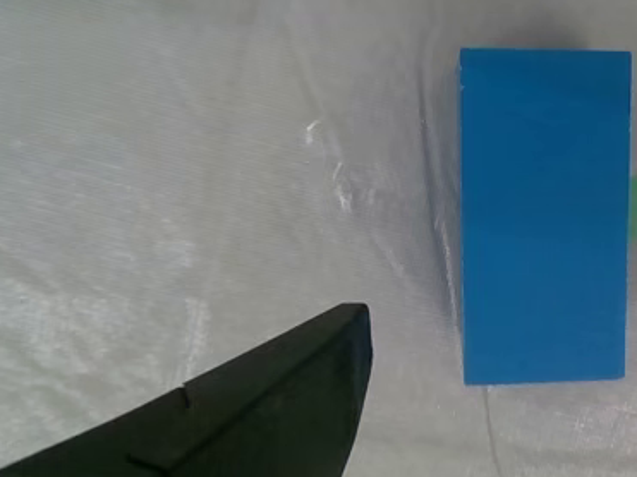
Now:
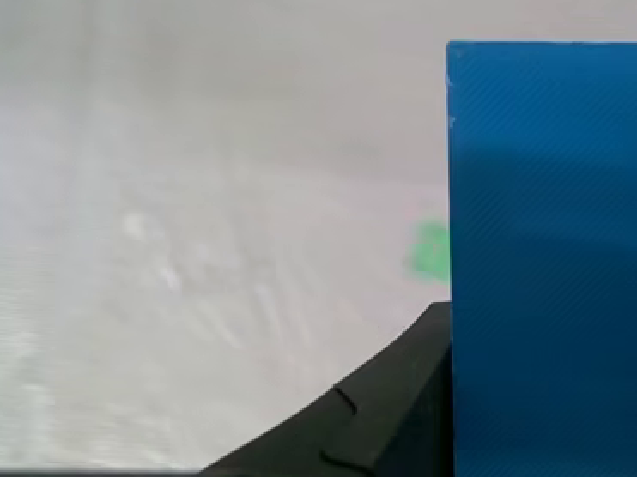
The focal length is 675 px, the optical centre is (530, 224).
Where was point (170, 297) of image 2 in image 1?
[343, 221]
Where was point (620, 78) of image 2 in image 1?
moved
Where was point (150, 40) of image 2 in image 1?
out of view
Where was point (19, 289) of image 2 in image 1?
[183, 191]
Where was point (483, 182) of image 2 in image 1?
moved
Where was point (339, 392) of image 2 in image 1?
on the gripper
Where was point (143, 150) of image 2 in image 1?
[327, 50]
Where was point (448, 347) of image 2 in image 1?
on the gripper
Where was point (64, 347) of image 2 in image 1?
[226, 260]
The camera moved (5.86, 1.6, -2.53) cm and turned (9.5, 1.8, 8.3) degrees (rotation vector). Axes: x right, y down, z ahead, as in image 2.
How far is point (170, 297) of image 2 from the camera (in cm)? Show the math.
Same point in image 1: (343, 221)
Lens distortion: small
Without the rotation = (343, 221) rotated by (-9.5, -1.8, -8.3) degrees = (326, 364)
Shift in x = 326 - 170 = 156 px
Pixels from centre = 326 - 530 = -204 px
Depth = (focal length * move right - pixels from centre * move ahead) / shift = (675 * 5.86 - (-204) * (-2.53)) / 156 = (3955.5 - 516.12) / 156 = 3439.38 / 156 = 22.0 cm
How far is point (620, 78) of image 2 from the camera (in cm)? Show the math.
Same point in image 1: it moved, so can't triangulate
Depth by eye ~ 7.7 cm
